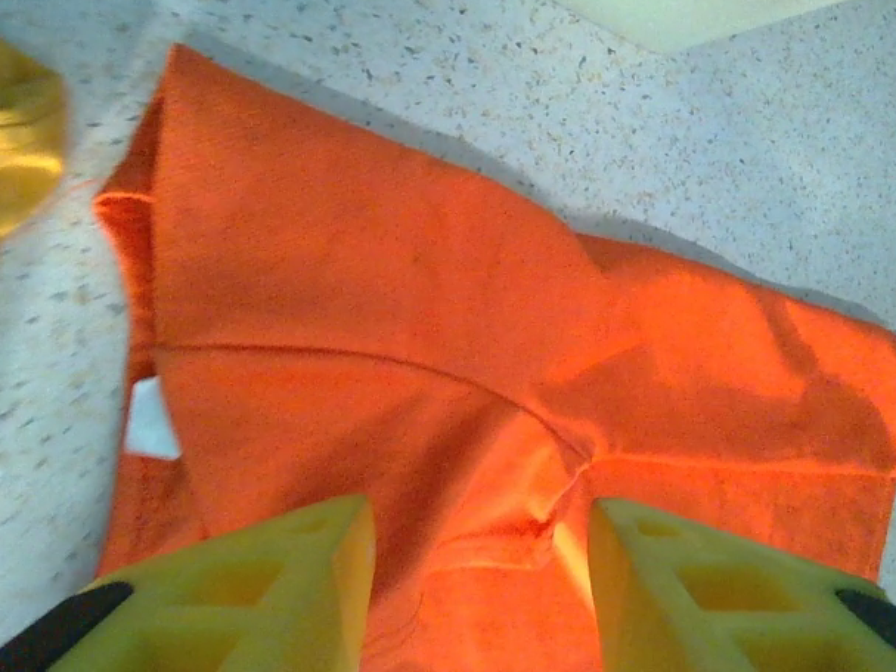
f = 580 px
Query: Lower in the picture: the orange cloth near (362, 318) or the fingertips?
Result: the fingertips
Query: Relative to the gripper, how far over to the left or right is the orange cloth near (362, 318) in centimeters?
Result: 4.2 cm to the left
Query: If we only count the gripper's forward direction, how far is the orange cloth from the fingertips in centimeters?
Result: 11.3 cm
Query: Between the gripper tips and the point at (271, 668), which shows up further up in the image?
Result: the gripper tips
